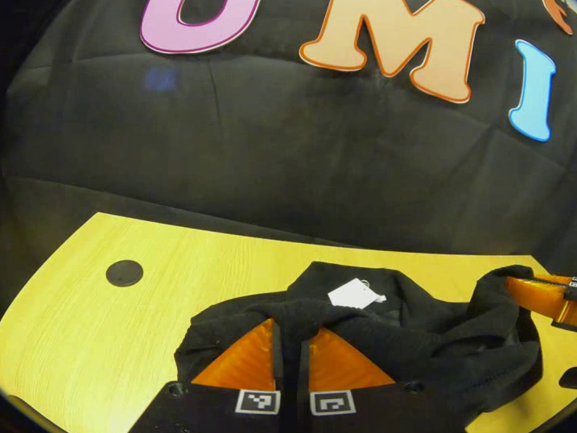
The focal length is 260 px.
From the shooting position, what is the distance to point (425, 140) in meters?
0.403

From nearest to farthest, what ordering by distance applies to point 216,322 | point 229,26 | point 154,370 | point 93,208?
point 216,322 → point 154,370 → point 229,26 → point 93,208

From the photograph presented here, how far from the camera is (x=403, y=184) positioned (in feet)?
1.461

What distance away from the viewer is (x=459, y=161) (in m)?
0.415

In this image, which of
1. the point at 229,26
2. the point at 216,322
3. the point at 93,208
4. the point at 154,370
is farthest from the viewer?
the point at 93,208

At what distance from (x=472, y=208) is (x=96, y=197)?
82.0 cm

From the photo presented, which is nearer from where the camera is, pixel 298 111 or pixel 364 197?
pixel 298 111

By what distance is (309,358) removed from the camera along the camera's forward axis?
10.0 centimetres

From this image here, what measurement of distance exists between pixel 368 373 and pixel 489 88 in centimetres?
58.0

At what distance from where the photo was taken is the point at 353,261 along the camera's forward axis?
392mm

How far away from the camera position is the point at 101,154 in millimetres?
407

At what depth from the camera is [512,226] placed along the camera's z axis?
0.470 m

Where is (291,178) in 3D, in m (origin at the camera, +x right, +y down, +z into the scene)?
(0.005, -0.077, 0.447)

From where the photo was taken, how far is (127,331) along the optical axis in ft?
0.644

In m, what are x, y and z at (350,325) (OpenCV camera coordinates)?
(0.038, 0.077, 0.141)

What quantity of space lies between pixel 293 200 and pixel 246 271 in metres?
0.195

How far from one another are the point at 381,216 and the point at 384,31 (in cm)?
40.2

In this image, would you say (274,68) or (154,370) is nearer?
(154,370)

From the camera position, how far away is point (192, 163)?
431mm

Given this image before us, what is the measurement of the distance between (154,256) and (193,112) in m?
0.281

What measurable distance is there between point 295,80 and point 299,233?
1.065 feet

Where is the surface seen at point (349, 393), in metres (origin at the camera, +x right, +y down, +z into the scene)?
(0.021, 0.071, 0.067)

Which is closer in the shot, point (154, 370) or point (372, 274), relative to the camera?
point (154, 370)
